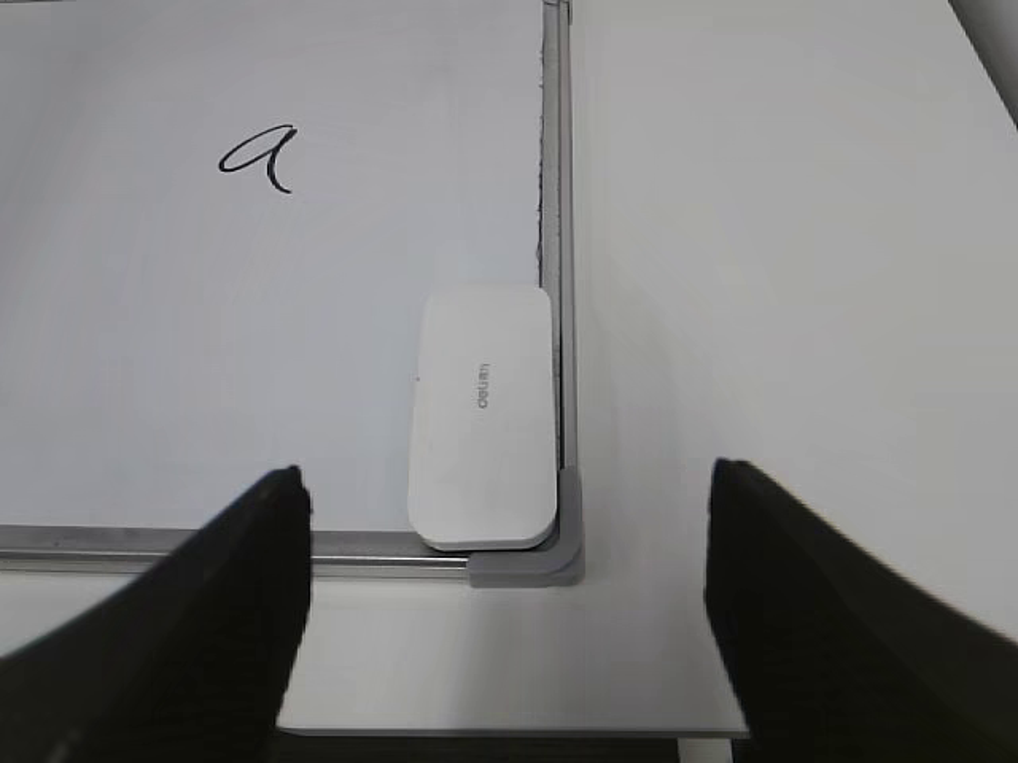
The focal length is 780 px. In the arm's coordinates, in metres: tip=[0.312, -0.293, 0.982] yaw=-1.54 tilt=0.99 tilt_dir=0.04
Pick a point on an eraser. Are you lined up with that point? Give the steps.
Eraser: at (484, 418)
Spot straight below the gripper: (512, 711)
Gap right in the image ≈ -0.009 m
Gap up in the image ≈ 0.115 m
Image right, in the arm's axes = (cos(yaw), sin(yaw)) = (cos(-1.54), sin(-1.54)) = (0.031, -1.000)
Image up, in the arm's axes = (-sin(yaw), cos(yaw)) = (1.000, 0.031)
Move = gap right × image right + gap up × image up = -0.009 × (0.031, -1.000) + 0.115 × (1.000, 0.031) = (0.115, 0.013) m
New position = tip + move = (0.312, -0.293) + (0.115, 0.013) = (0.427, -0.280) m
Distance to move = √(0.115² + 0.013²) = 0.116 m
Lined up (within 0.02 m)? 0.116 ≥ 0.02, so no
